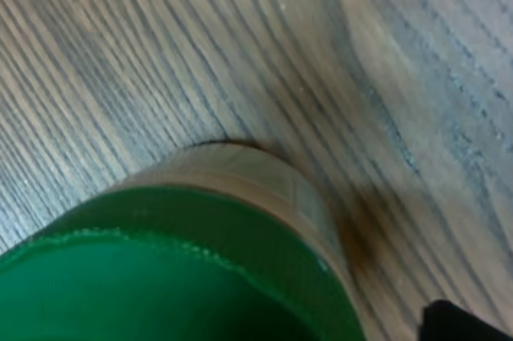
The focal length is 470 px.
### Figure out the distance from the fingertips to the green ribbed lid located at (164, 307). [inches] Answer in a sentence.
Distance from the claw tips to the green ribbed lid located at (164, 307) is estimated at 1.7 inches.

